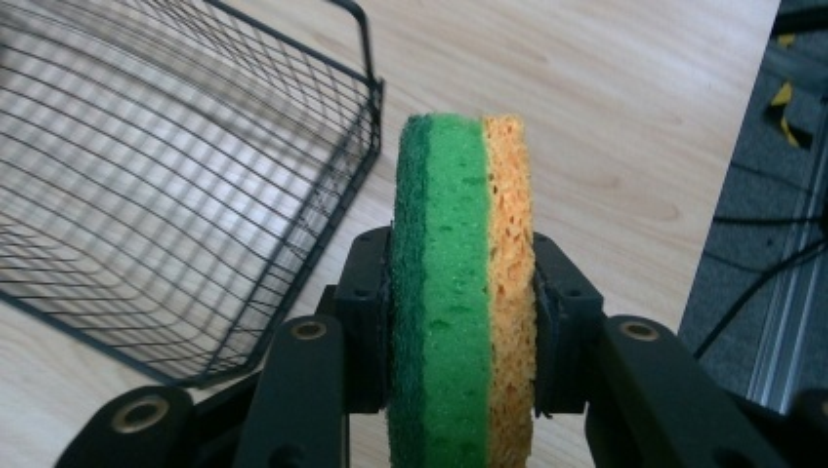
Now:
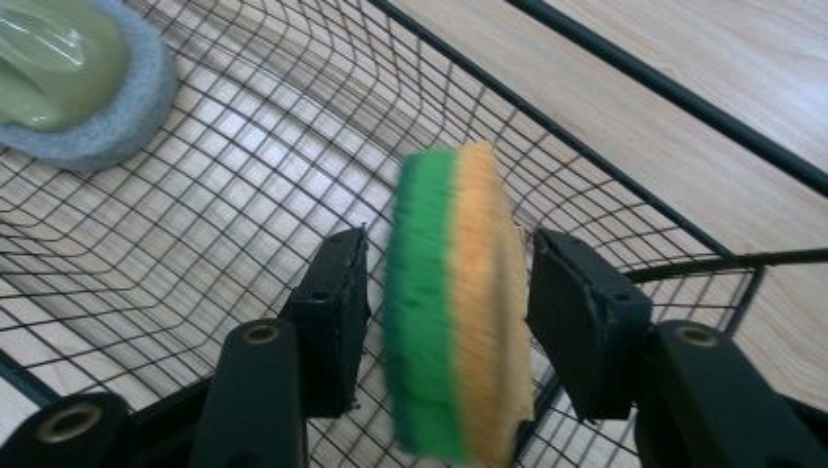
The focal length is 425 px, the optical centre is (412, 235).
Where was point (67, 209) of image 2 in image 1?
out of view
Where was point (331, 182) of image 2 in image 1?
[137, 107]
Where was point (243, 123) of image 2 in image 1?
[60, 71]
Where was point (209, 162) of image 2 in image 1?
[33, 103]
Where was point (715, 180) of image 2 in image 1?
[452, 67]
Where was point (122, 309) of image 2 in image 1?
out of view
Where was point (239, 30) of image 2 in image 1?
[48, 0]
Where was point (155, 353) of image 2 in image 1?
out of view
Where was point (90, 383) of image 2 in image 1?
out of view
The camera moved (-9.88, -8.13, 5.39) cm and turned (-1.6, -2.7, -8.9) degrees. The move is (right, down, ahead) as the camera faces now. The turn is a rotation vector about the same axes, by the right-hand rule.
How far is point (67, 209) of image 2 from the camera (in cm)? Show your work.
Match in image 1: out of view, so can't triangulate
Estimated depth ≈ 18.7 cm
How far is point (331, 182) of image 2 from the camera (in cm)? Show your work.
Match in image 1: (137, 107)
Lens distortion: small
Corrected for the turn = (137, 107) rotated by (1.6, 2.7, 8.9) degrees = (185, 59)
Disparity in x = 185 - 331 = -146 px
Pixels from centre = 185 - 412 = -227 px
Depth = (focal length * move right - pixels from centre * move ahead) / disparity = (425 * (-9.88) - (-227) * 5.39) / (-146) = (-4199 - (-1223.53)) / (-146) = -2975.47 / (-146) = 20.4 cm
